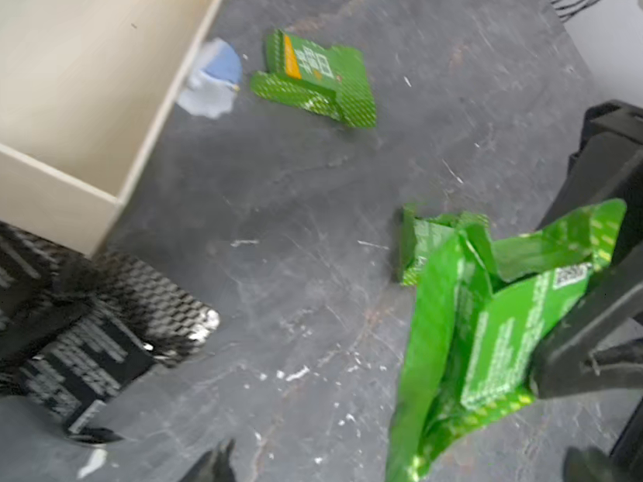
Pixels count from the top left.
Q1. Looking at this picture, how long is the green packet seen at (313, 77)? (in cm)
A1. 7.9 cm

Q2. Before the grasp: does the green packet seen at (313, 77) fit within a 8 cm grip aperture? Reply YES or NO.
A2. YES

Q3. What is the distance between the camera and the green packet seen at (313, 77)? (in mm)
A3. 353 mm

